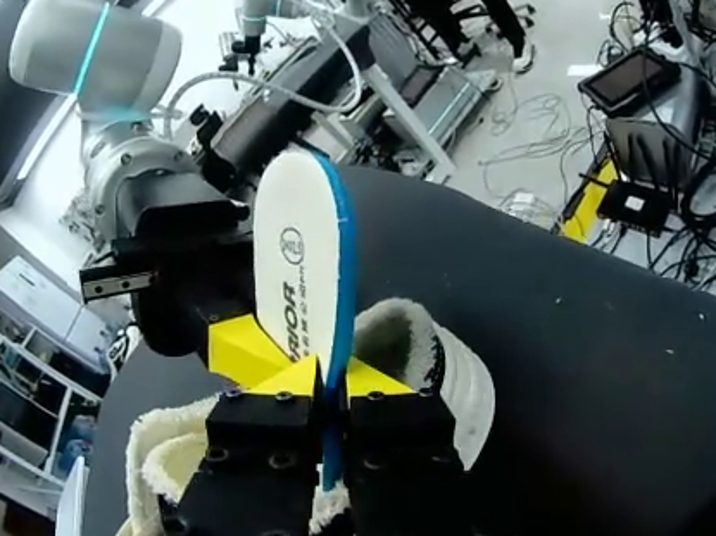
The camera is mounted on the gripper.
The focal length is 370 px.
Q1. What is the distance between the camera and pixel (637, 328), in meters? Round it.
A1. about 0.11 m

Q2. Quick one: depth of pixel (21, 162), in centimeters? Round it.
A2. about 302 cm

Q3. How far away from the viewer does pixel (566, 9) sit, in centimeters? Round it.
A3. about 160 cm

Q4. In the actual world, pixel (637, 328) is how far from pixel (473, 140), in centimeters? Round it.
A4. about 166 cm

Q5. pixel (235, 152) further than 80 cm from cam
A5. yep

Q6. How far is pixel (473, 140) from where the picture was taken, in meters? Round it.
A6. about 1.59 m

